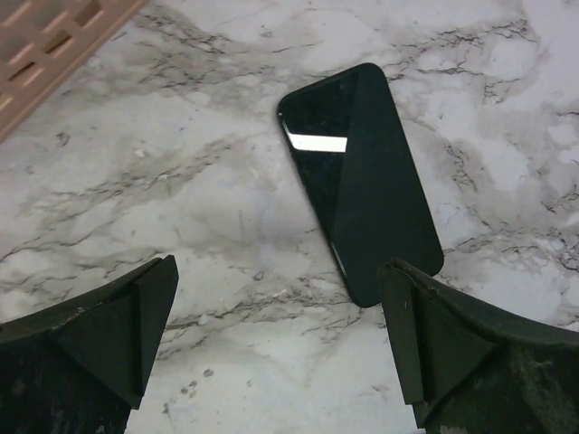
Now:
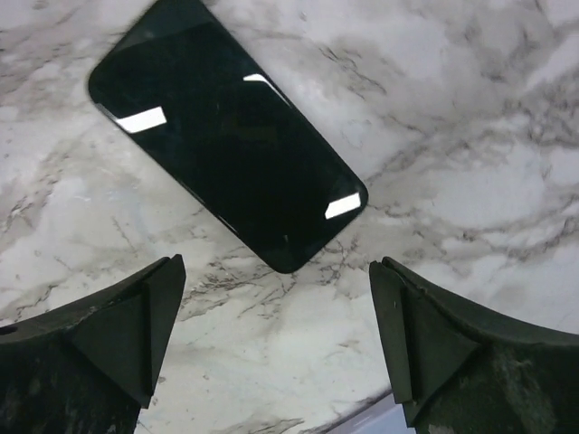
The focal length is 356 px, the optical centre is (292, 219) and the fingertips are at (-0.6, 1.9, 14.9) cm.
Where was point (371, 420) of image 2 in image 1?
out of view
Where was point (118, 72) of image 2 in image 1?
[306, 103]
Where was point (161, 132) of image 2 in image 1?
[318, 158]
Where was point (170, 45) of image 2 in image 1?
[351, 99]
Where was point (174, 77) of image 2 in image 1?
[345, 121]
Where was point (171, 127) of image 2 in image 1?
[327, 157]
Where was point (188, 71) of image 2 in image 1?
[356, 122]
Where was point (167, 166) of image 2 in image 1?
[310, 185]
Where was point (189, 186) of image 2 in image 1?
[315, 207]
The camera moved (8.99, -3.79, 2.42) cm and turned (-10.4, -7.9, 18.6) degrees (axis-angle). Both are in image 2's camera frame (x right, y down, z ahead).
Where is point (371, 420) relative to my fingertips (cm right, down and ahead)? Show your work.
In image 1: out of view, so can't triangulate
Depth by eye ≈ 25.2 cm
Right of the camera ≈ 5.7 cm
Down from the camera ≈ 14.4 cm
Offset = (right, down, depth) - fingertips = (5.7, 14.4, 25.2) - (-0.6, 1.9, 14.9) = (6.3, 12.5, 10.3) cm
If I closed now, would that point be between the fingertips? no
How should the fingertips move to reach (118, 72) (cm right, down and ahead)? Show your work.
In image 1: (306, 103)
Lens distortion: small
Without the rotation = (306, 103) rotated by (10.4, 7.9, -18.6) degrees = (306, 19)
Disparity in x = 306 - 118 = 188 px
Pixels from centre = 306 - 292 = 14 px
Depth = (focal length * move right - pixels from centre * move ahead) / disparity = (356 * 8.99 - 14 * 2.42) / 188 = (3200.44 - 33.88) / 188 = 3166.56 / 188 = 16.8 cm
Right of the camera ≈ -8.4 cm
Down from the camera ≈ -7.1 cm
Offset = (right, down, depth) - fingertips = (-8.4, -7.1, 16.8) - (-0.6, 1.9, 14.9) = (-7.8, -9.0, 1.9) cm
If I closed now, would that point be between the fingertips? no
